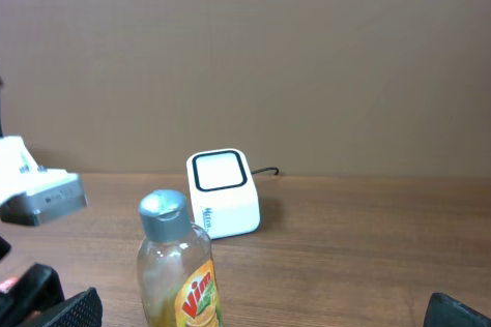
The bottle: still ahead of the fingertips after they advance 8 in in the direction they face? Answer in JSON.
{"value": false}
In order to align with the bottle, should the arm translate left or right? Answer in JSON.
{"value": "left"}
